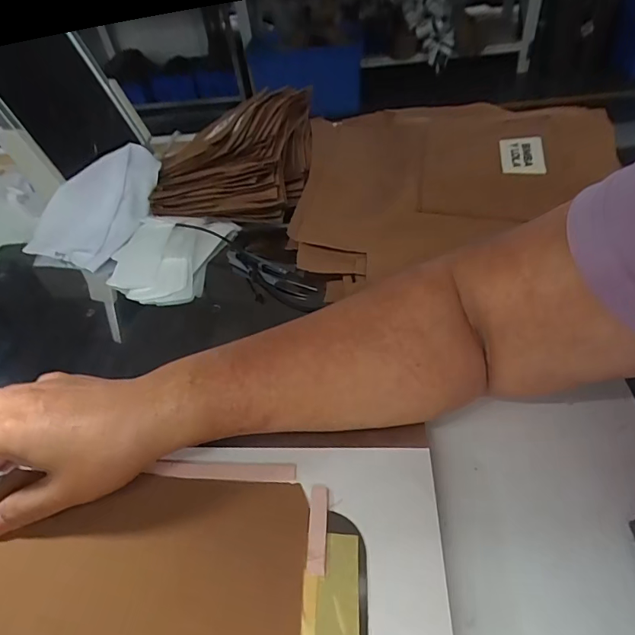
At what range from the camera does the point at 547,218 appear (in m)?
0.268

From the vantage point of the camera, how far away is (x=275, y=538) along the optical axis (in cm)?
25.5

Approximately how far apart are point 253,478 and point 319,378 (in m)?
0.078

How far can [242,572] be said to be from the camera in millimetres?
244

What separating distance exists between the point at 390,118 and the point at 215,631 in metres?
0.593

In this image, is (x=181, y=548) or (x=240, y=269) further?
(x=240, y=269)

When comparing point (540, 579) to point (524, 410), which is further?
point (524, 410)

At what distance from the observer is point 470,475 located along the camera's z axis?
0.290 m

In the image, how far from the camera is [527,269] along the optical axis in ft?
0.823

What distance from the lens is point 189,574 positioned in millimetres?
246

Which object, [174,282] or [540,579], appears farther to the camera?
[174,282]

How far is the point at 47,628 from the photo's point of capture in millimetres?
232

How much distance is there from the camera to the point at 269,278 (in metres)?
0.417

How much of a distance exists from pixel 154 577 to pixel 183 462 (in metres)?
0.067

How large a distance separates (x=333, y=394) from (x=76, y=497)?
15.8 centimetres

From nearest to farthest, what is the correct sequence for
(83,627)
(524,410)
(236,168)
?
(83,627)
(524,410)
(236,168)

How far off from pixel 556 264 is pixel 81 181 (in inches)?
18.50

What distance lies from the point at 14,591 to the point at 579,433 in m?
0.357

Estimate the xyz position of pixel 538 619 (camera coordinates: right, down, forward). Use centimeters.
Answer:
(11.6, 15.8, 23.5)

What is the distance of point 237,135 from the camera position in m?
0.505

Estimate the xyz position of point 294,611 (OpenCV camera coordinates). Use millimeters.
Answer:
(-12, 149, 227)

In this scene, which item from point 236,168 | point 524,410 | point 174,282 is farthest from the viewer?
point 236,168

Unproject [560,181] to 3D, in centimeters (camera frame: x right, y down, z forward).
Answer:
(26.1, -14.6, 48.1)
